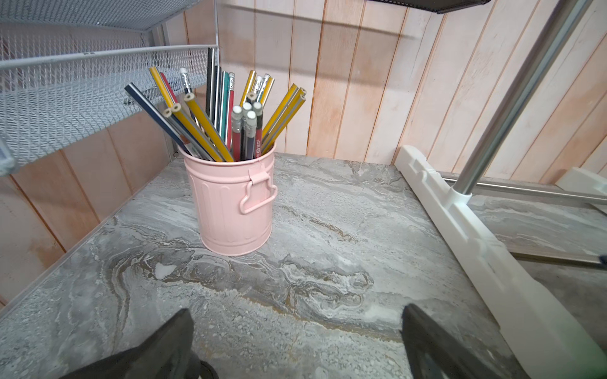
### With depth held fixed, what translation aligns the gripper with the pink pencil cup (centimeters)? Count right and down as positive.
-5.9, +0.0

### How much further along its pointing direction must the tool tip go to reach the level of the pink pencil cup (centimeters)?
11.6

